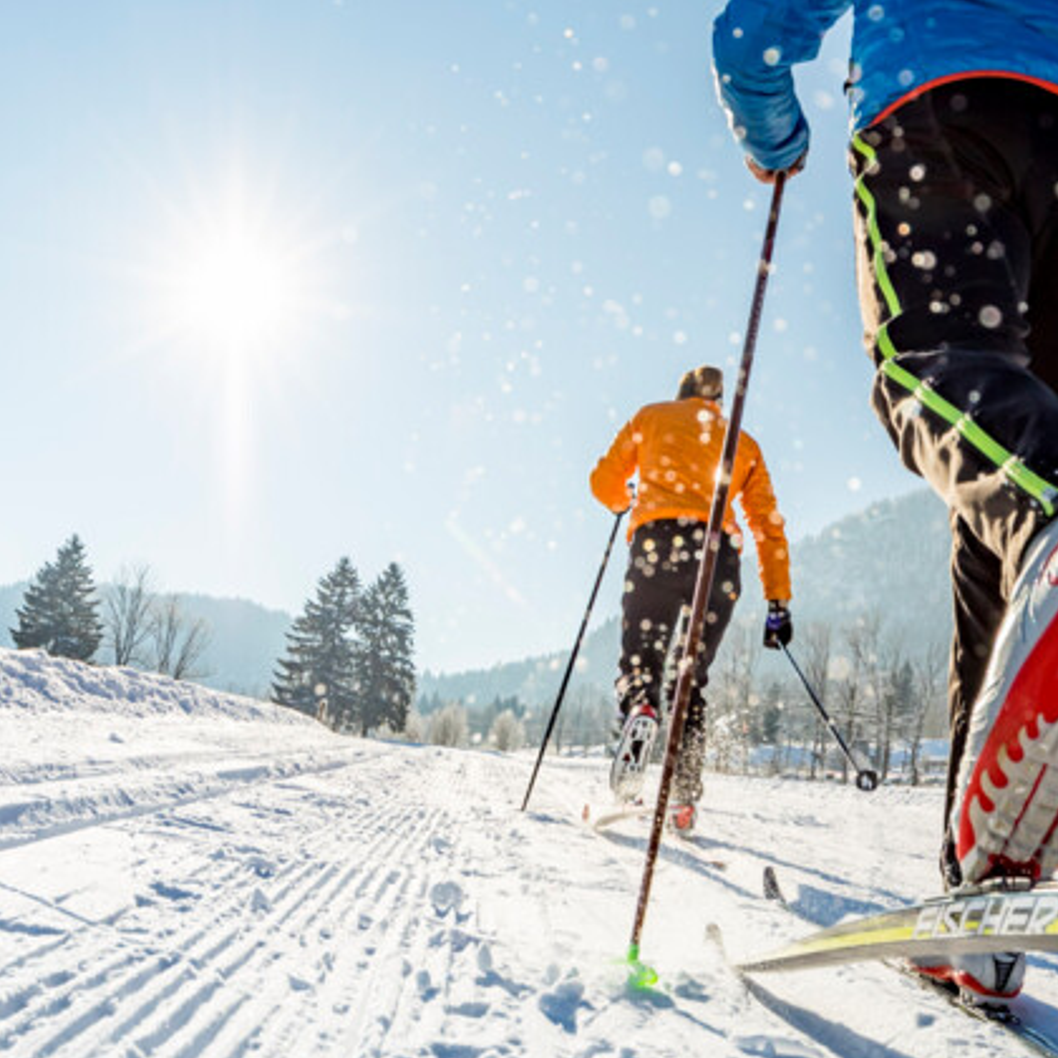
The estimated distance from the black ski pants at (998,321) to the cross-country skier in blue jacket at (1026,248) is 0.16 meters.
